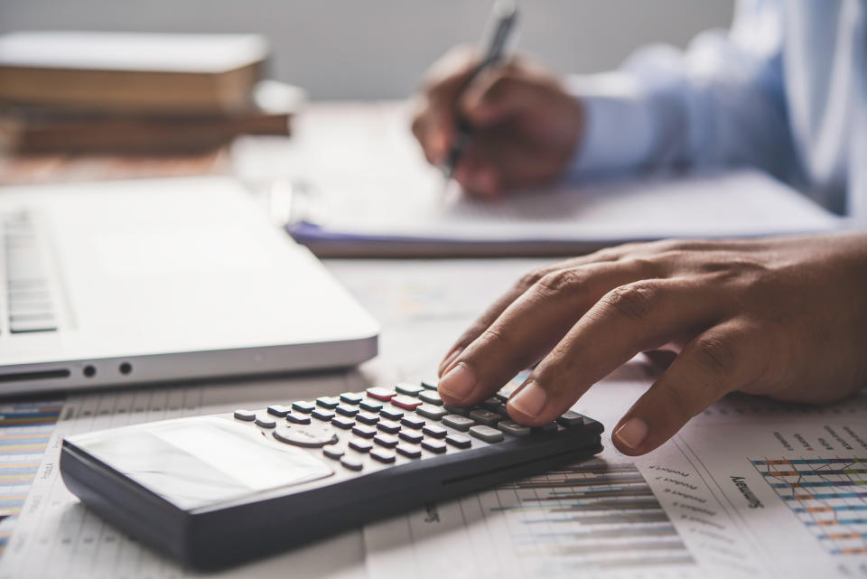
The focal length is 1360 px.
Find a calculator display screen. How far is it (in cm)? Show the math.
Position in the image: (201, 460)
Edge pixels: (71, 440), (331, 471)
Size in pixels = √((331 − 71)² + (471 − 440)²) = 262 px
Physical size ≈ 6.8 cm
Depth = focal length × physical size / size in pixels = 1360 × 6.8 / 262 = 35.3 cm
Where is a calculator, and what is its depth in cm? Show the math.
Position in the image: (304, 468)
Edge pixels: (79, 495), (598, 432)
Size in pixels = √((598 − 79)² + (495 − 432)²) = 523 px
Physical size ≈ 13.6 cm
Depth = focal length × physical size / size in pixels = 1360 × 13.6 / 523 = 35.4 cm
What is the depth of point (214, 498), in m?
0.331
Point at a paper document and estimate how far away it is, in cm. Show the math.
Position in the image: (432, 217)
Edge pixels: (237, 172), (834, 226)
Size in pixels = √((834 − 237)² + (226 − 172)²) = 599 px
Physical size ≈ 30.8 cm
Depth = focal length × physical size / size in pixels = 1360 × 30.8 / 599 = 69.9 cm
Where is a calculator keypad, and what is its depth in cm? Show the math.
Position in the image: (392, 425)
Edge pixels: (237, 420), (584, 423)
Size in pixels = √((584 − 237)² + (423 − 420)²) = 347 px
Physical size ≈ 9.7 cm
Depth = focal length × physical size / size in pixels = 1360 × 9.7 / 347 = 38.0 cm
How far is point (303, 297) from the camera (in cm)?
48.1
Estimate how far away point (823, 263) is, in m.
0.456
